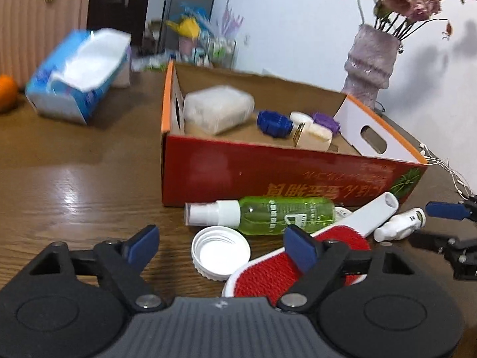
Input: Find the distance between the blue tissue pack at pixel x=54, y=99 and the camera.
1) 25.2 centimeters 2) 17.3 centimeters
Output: 1
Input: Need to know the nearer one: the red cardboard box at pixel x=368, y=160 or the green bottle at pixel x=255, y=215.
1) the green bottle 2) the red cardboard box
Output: 1
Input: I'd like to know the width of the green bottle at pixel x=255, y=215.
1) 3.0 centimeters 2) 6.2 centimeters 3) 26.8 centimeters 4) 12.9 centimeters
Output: 1
